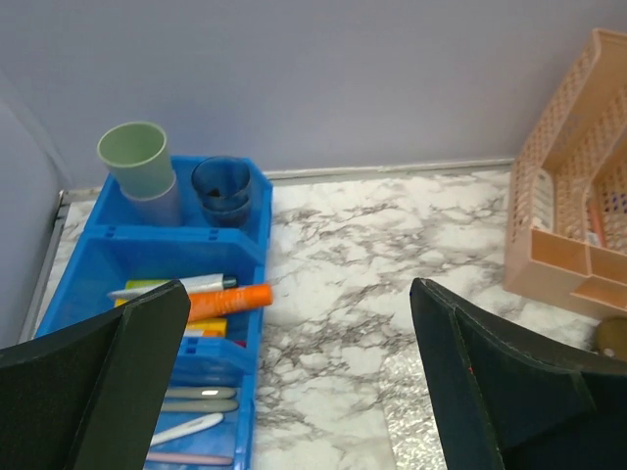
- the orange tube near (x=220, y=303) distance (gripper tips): 364 millimetres
